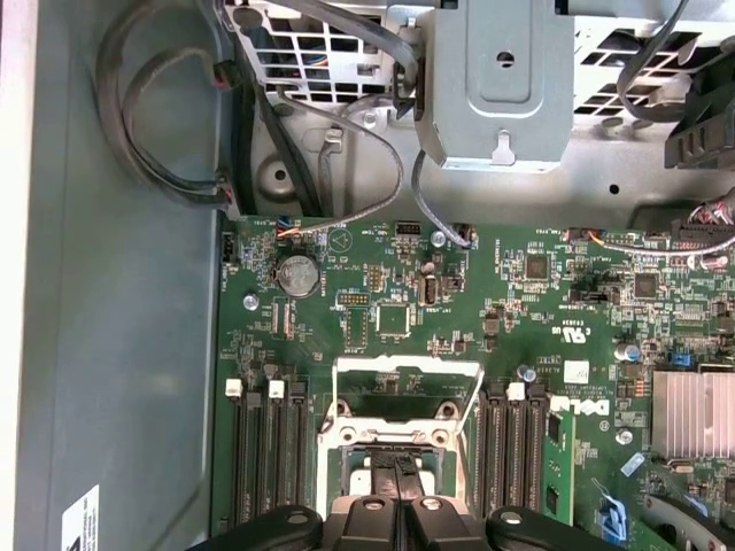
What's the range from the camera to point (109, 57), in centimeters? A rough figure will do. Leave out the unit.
12
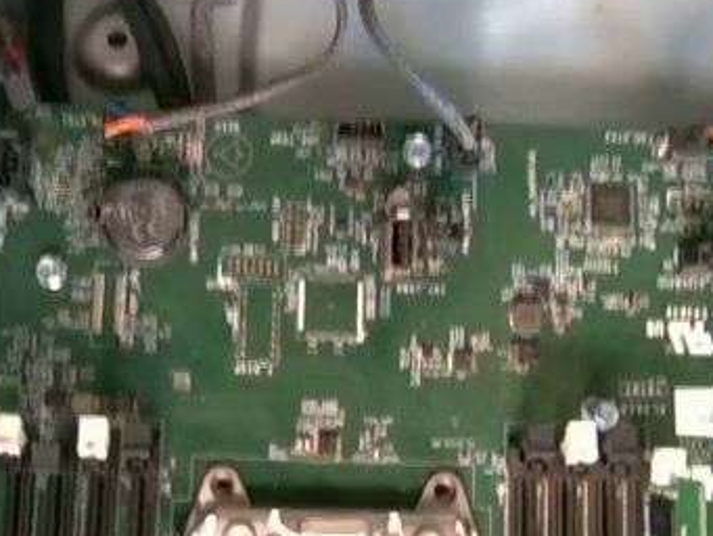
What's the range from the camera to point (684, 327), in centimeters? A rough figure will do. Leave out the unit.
22
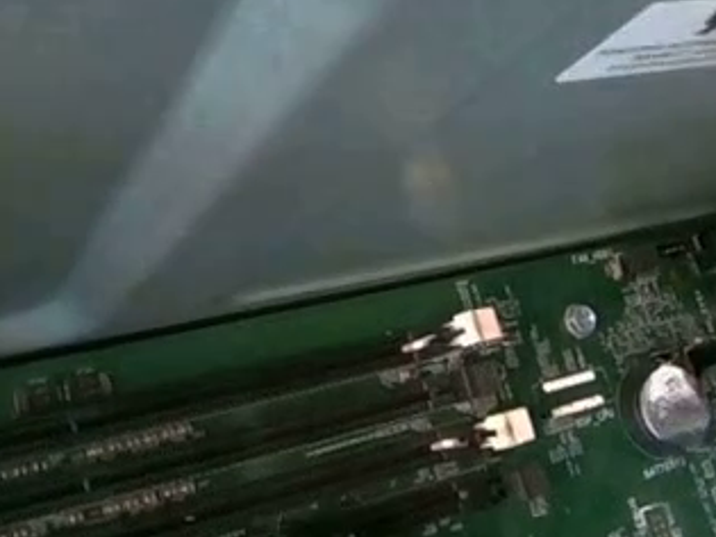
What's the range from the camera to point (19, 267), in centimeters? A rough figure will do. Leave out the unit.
12
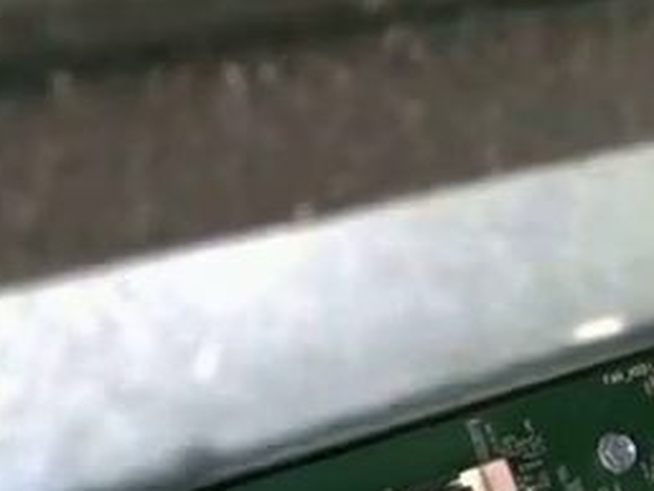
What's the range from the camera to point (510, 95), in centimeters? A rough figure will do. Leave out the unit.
3
